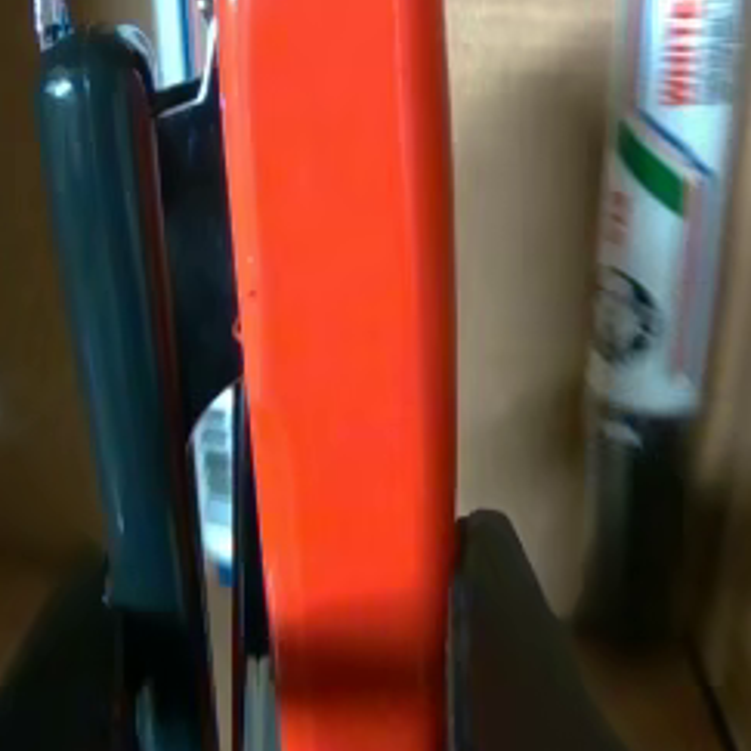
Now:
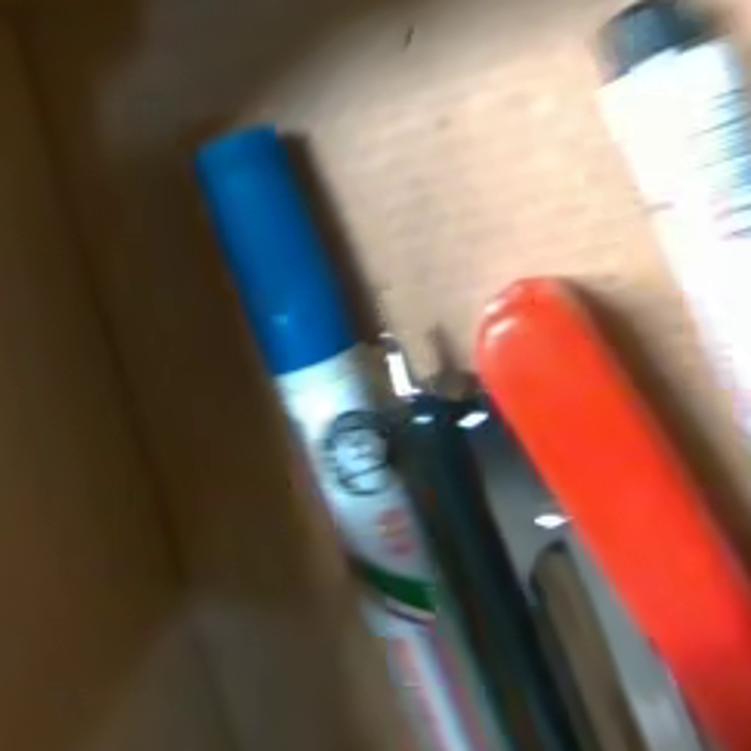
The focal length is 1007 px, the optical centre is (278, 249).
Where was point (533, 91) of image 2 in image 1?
out of view
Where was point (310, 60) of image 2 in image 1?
out of view
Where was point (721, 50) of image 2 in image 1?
out of view
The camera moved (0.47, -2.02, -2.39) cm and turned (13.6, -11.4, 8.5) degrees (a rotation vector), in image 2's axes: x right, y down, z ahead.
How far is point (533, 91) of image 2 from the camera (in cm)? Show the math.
Same point in image 1: out of view, so can't triangulate
Depth ≈ 15.4 cm
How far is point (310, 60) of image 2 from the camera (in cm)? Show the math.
Same point in image 1: out of view, so can't triangulate
Depth ≈ 16.5 cm
